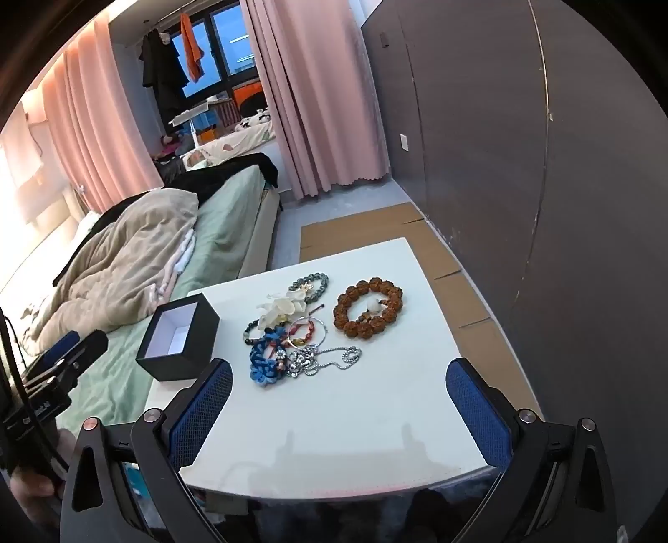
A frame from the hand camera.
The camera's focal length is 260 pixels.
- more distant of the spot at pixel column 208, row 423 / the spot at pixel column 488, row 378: The spot at pixel column 488, row 378
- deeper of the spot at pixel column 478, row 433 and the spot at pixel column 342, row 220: The spot at pixel column 342, row 220
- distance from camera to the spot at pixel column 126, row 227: 0.64m
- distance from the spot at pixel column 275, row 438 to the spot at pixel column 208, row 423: 0.19m
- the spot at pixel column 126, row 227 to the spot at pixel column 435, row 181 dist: 1.23m
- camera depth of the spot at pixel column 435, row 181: 1.01m
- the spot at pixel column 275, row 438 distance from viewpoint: 0.24m
